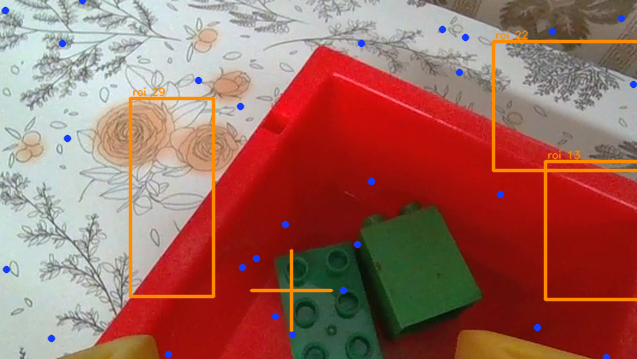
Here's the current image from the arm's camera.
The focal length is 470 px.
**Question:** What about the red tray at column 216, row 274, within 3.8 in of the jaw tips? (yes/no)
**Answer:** Yes.

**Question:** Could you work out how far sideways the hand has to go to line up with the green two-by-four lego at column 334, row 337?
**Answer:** Lining my fingers up with the green two-by-four lego at column 334, row 337 takes a sideways move of 0.4 in right.

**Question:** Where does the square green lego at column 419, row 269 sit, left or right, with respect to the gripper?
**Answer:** In the photo, the square green lego at column 419, row 269 is found to the right of the gripper.

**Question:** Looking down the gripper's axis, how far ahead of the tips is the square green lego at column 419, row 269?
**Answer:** Depth-wise, along the approach, the square green lego at column 419, row 269 lies in front of the fingers by 2.7 in.

